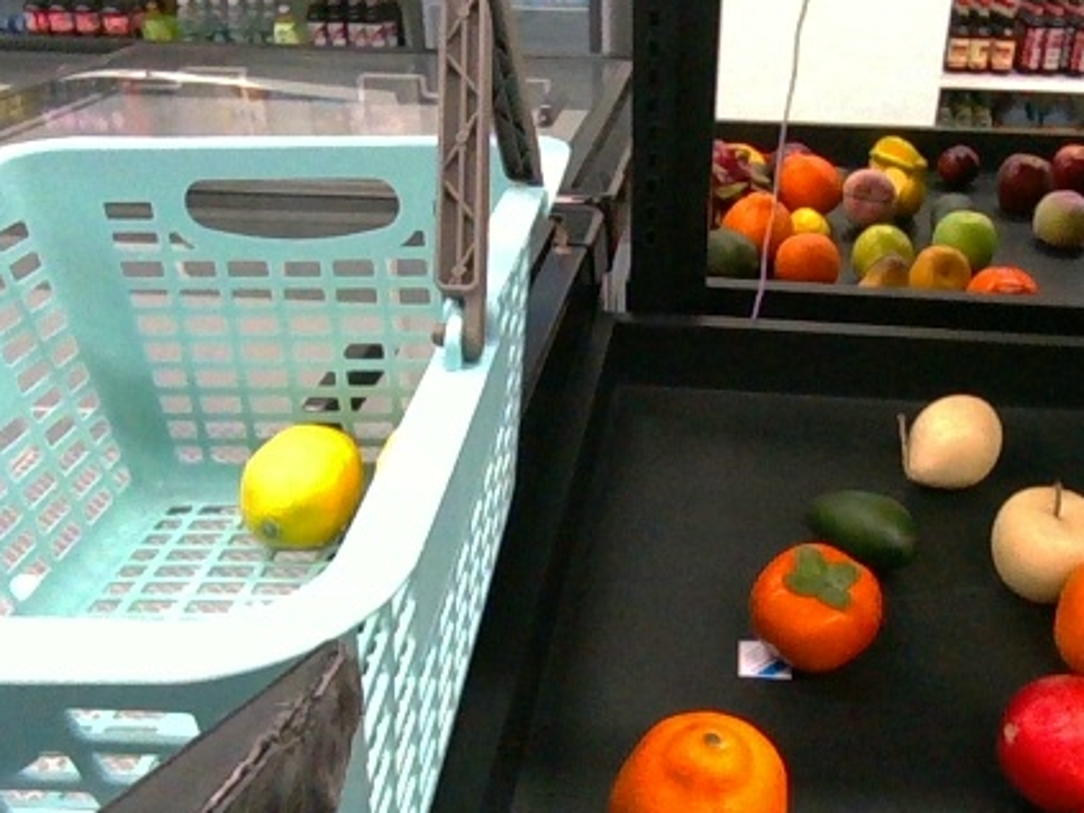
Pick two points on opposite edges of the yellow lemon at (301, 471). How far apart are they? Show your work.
True span ≈ 6.3 cm
Edges: (301, 424), (301, 547)
Apparent span = 547 - 424 = 123 px
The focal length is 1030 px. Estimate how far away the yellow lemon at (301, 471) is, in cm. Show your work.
Distance = focal length * true span / apparent span = 1030 * 6.3 / 123 = 52.8 cm
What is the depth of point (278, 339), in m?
0.536
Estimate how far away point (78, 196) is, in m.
0.498
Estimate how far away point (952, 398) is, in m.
0.870
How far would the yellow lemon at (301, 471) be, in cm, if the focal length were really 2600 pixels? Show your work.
Distance = focal length * true span / apparent span = 2600 * 6.3 / 123 = 133.2 cm
